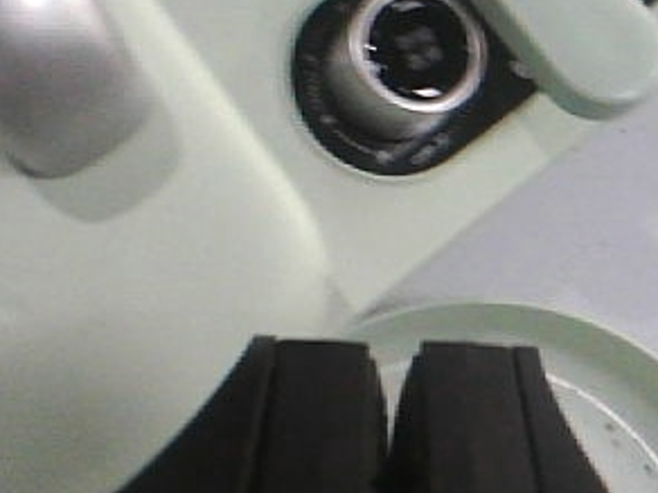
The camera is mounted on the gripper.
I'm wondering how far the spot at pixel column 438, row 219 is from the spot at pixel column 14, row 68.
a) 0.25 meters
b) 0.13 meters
b) 0.13 meters

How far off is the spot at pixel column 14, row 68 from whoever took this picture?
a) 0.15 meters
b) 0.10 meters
a) 0.15 meters

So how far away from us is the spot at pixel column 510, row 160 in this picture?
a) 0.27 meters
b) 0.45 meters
a) 0.27 meters

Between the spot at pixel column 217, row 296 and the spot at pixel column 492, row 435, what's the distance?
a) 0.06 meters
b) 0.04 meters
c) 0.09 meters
c) 0.09 meters

